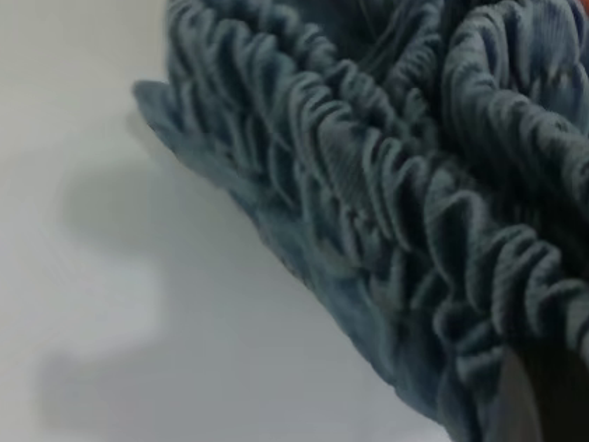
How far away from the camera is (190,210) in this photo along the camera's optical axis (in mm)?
312

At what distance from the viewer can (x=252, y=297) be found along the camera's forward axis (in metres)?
0.311

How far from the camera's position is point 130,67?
1.035 feet

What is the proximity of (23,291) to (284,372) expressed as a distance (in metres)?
0.097

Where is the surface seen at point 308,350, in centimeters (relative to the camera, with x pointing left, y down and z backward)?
(-0.5, 4.7, -31.2)

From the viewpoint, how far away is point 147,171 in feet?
1.023

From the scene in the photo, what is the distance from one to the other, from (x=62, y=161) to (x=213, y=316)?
0.079 m

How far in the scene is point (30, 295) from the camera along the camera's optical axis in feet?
0.990

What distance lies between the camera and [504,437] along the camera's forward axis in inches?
4.08

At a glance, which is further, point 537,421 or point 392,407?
point 392,407

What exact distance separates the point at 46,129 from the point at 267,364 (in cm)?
11.7

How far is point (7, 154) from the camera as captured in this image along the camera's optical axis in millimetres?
307

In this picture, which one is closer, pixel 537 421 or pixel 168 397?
pixel 537 421

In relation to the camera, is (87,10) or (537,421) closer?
(537,421)

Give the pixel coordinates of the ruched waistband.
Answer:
(427, 185)

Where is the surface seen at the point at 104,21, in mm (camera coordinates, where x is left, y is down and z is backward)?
(71, -74, -316)

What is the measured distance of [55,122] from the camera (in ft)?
1.016

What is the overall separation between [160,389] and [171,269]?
4.3cm
